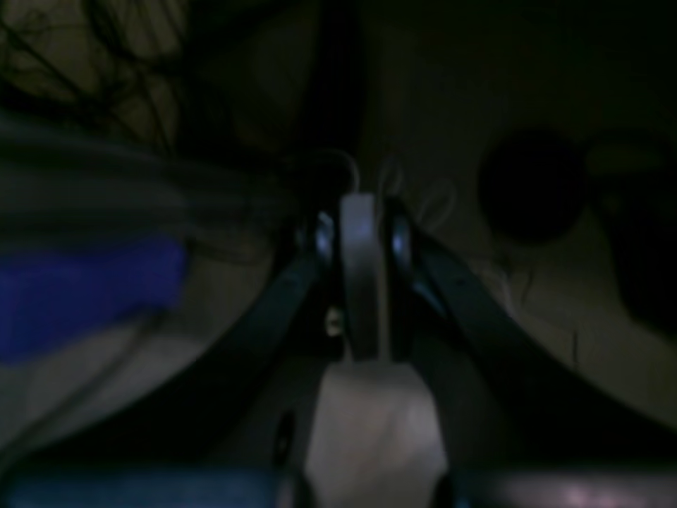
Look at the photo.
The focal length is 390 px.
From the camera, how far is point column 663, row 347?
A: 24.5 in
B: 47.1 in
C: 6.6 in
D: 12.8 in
A

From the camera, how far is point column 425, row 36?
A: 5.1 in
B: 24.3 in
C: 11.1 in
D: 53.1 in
B

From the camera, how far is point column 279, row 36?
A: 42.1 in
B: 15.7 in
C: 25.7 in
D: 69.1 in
C

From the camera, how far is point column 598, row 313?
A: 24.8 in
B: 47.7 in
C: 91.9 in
A

